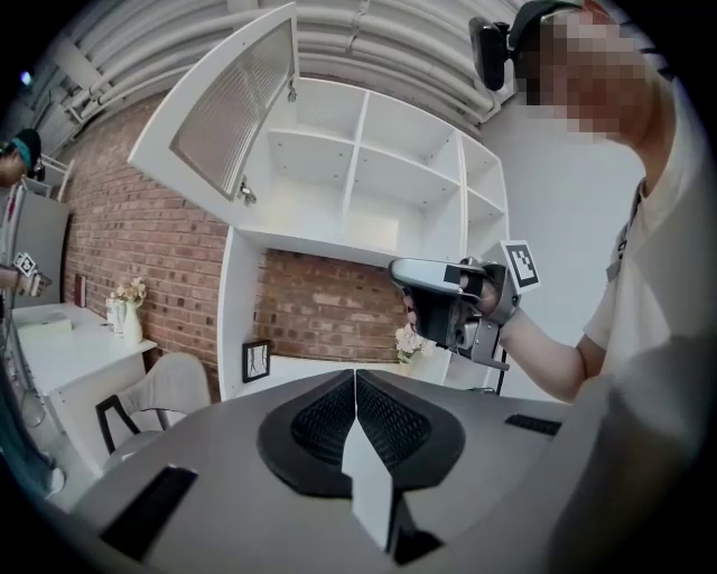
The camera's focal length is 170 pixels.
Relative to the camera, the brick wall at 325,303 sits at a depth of 72.6 cm.
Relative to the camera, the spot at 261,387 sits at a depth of 52.3 cm.
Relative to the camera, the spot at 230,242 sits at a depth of 36.1 cm.
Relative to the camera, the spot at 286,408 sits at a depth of 6.0 cm.
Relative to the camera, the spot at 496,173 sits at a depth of 60.5 cm.
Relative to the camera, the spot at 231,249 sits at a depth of 36.8 cm.
